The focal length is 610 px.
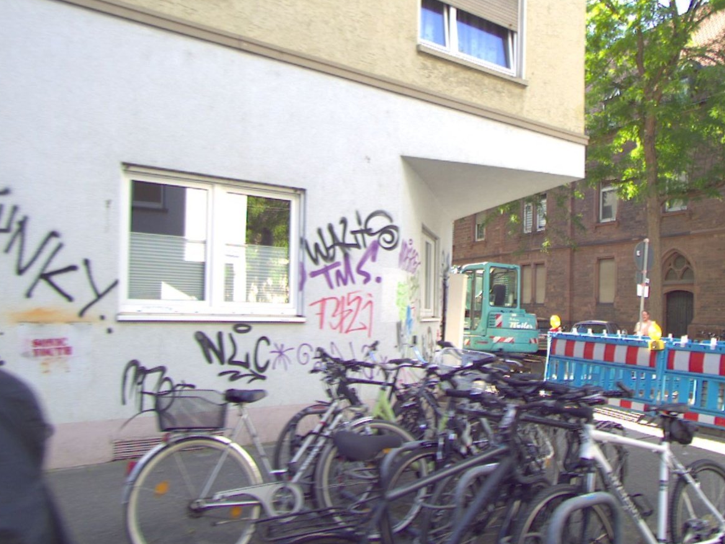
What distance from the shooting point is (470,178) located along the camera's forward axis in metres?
9.36

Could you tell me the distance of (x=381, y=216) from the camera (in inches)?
283

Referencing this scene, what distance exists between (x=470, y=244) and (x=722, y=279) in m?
15.7

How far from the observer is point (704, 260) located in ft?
74.7

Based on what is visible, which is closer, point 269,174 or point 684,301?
point 269,174

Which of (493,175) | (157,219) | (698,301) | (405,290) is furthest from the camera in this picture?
(698,301)

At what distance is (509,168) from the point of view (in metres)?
8.78

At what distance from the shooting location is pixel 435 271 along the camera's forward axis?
10704 millimetres

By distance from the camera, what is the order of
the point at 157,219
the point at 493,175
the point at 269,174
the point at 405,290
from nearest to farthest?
the point at 269,174, the point at 405,290, the point at 493,175, the point at 157,219

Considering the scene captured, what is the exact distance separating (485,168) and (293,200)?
3.28 m

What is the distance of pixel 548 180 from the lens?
9.61 metres

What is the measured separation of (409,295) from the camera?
837cm

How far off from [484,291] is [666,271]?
1452 centimetres

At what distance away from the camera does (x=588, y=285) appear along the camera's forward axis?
1094 inches

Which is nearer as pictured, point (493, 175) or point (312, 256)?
point (312, 256)

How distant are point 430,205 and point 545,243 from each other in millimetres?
16546

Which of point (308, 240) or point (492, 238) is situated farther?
point (492, 238)

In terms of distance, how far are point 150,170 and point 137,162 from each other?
156mm

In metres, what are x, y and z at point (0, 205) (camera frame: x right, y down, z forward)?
(-2.93, -0.52, 5.16)

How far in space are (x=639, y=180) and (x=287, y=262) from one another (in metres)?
18.5

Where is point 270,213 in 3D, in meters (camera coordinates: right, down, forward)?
(-1.74, -1.05, 11.76)

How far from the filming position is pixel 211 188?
20.5ft

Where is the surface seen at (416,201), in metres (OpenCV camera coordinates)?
(0.77, -0.95, 8.74)
